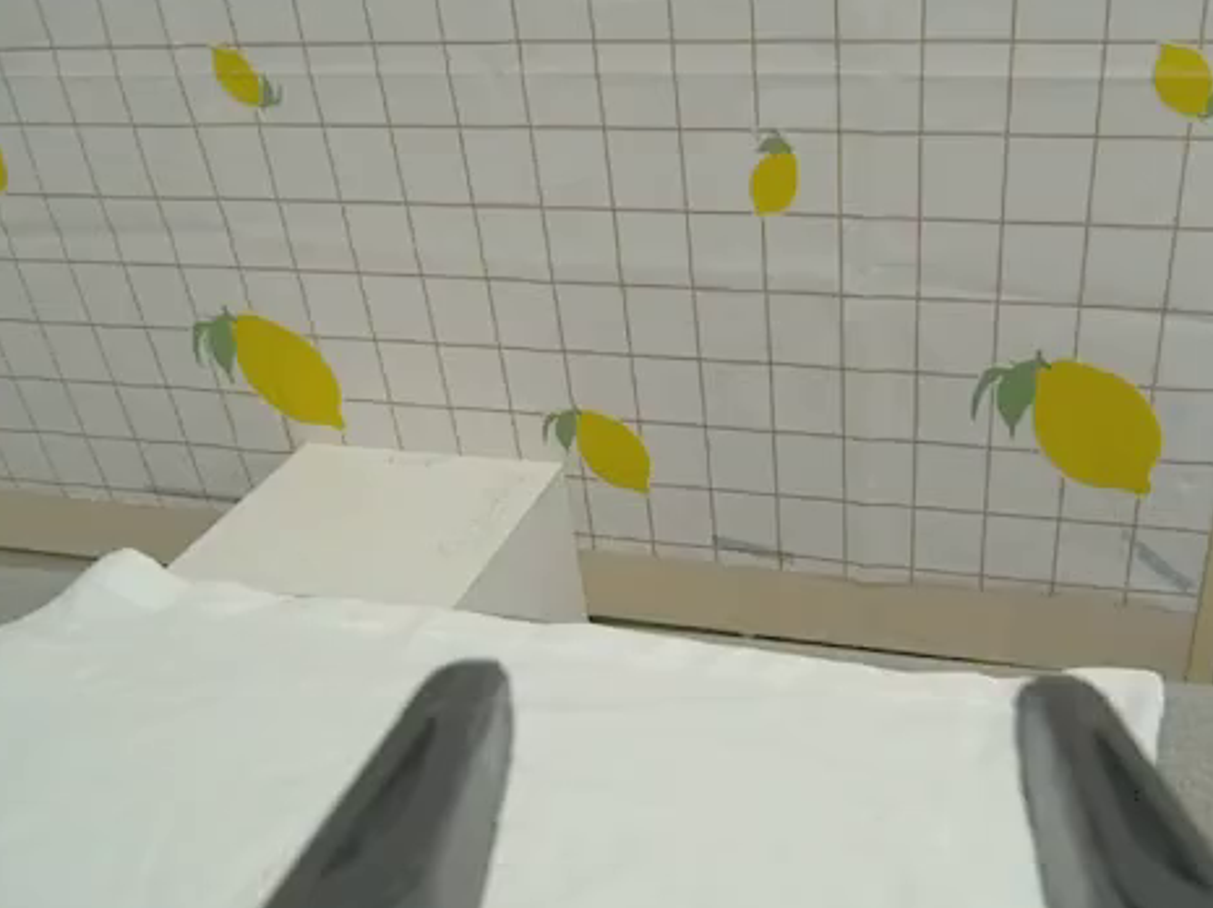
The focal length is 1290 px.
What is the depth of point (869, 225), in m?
0.791
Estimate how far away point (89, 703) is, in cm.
38.0
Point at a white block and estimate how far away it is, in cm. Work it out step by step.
Location: (410, 530)
Opposite edges: (227, 514), (572, 544)
Size in the image = √((572 − 227)² + (544 − 514)²) = 346 px
Actual size ≈ 25.1 cm
Distance from the camera = focal length × actual size / size in the image = 1290 × 25.1 / 346 = 93.6 cm
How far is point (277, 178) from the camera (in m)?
0.890
